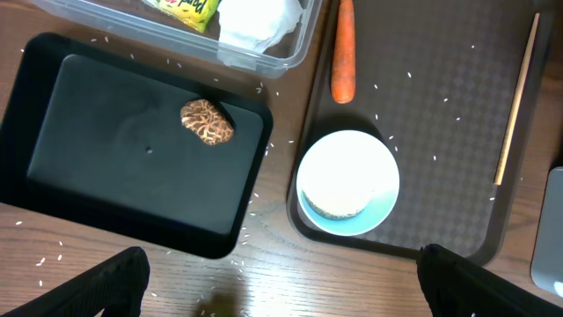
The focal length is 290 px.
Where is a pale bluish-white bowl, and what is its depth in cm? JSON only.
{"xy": [368, 148], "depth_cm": 33.7}
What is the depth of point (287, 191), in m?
0.366
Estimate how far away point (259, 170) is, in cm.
35.6
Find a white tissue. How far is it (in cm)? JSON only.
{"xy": [257, 21], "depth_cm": 32.9}
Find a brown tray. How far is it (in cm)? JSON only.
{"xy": [450, 42], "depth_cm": 37.8}
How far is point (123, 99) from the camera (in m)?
0.341
